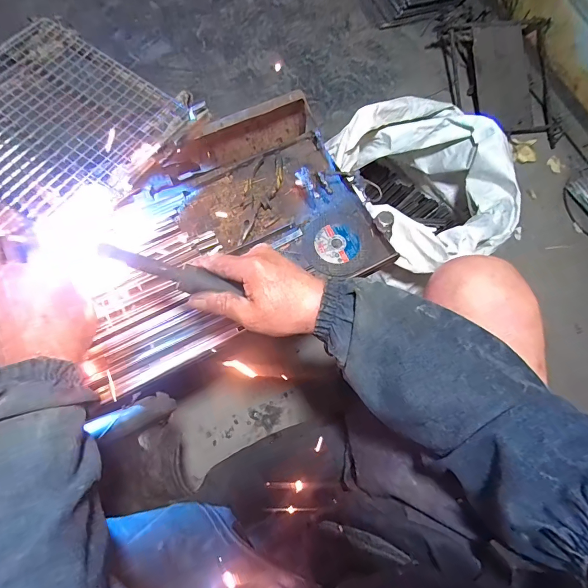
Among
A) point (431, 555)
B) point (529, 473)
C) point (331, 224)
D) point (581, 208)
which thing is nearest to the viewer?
point (529, 473)

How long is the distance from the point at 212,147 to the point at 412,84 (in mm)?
841

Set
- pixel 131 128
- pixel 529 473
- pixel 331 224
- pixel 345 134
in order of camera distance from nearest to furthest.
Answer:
pixel 529 473 < pixel 131 128 < pixel 331 224 < pixel 345 134

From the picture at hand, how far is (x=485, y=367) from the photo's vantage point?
0.32 metres

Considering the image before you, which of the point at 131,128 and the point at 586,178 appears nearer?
the point at 131,128

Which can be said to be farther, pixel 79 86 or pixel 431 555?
pixel 79 86

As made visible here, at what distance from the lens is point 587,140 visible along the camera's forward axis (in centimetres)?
103.5

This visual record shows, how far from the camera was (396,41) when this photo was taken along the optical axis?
1176 millimetres

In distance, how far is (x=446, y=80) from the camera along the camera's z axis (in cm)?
115.8

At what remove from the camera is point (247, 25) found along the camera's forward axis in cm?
121.2

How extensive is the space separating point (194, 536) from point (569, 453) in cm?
38.9

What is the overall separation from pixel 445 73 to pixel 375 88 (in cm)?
25.6

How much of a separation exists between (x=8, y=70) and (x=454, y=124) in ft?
2.39

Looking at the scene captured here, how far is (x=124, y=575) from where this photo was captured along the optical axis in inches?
13.69

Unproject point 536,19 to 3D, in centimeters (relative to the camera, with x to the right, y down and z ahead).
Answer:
(71.0, -80.3, 106.5)

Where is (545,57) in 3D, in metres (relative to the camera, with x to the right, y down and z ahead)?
(0.764, -0.718, 1.107)

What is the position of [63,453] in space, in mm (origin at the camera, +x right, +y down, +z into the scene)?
(-162, 112, 257)

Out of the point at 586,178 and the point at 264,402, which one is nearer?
the point at 264,402

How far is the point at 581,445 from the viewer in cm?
26.2

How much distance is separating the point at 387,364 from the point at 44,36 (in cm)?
58.1

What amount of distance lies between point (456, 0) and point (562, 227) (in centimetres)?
83.0

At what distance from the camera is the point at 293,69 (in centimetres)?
113.3

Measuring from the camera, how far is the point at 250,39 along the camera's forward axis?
1.19 m
